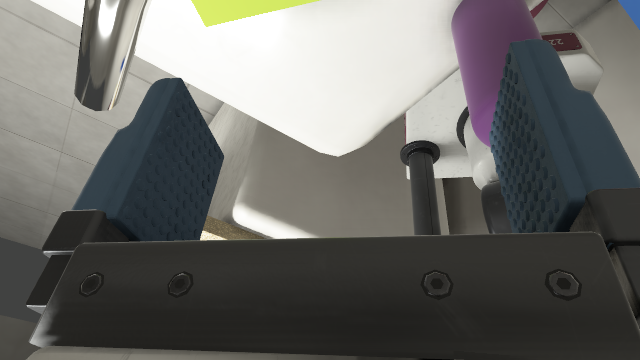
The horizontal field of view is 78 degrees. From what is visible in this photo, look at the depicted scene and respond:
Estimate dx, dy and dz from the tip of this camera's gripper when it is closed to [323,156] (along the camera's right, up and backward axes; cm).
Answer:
(0.3, 4.2, -97.1)

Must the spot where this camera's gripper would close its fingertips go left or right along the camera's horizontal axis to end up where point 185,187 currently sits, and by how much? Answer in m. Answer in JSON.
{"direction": "left", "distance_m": 0.048}

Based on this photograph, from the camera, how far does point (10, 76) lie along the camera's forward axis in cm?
175.5

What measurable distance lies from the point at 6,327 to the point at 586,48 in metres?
6.195

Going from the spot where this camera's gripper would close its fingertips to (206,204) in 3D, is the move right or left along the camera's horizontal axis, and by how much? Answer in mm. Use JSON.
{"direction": "left", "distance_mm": 46}

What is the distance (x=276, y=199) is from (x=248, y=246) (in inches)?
34.01

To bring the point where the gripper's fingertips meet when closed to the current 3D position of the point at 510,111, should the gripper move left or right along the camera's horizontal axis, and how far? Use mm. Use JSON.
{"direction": "right", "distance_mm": 45}

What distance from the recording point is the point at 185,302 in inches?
2.64

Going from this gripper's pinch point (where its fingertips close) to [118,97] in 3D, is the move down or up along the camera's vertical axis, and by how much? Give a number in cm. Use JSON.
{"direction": "up", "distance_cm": 3.2}

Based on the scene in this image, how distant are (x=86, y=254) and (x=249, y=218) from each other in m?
0.822

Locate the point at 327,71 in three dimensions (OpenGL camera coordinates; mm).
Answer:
(9, 132, -482)

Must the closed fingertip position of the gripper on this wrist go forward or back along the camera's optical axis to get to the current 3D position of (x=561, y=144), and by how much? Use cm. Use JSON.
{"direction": "back", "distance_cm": 4.7}

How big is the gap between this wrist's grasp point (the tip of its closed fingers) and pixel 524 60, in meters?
0.054

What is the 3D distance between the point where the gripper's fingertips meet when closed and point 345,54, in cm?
35.4

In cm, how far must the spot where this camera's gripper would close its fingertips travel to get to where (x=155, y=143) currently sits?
5.7

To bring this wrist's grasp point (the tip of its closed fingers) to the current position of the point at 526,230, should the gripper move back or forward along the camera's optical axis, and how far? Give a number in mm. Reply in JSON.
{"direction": "back", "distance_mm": 32}

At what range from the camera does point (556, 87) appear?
9.1 cm

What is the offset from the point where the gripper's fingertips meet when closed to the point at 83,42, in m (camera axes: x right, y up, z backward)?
(-0.133, 0.050, -0.083)

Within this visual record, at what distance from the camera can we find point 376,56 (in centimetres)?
46.0

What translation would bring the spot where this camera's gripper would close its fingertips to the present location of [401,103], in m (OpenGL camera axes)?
(0.100, 0.077, -0.391)
